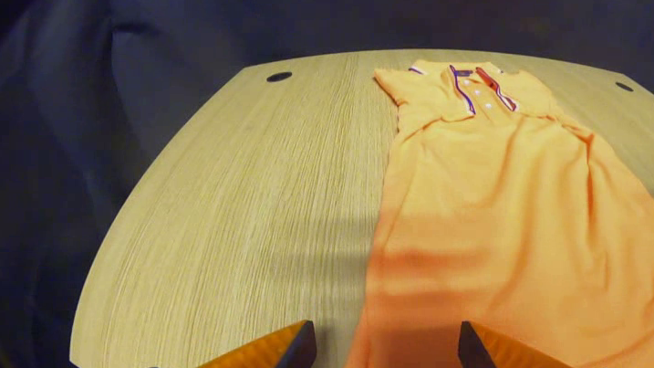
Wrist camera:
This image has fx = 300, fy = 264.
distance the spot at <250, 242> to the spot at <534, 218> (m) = 0.261
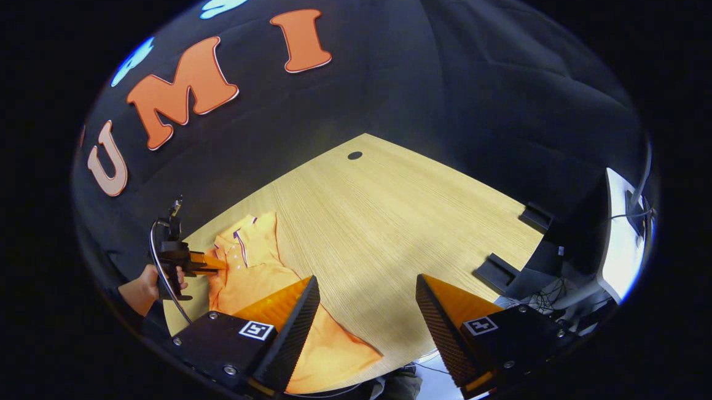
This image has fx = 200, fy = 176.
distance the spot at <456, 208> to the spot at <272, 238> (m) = 0.433
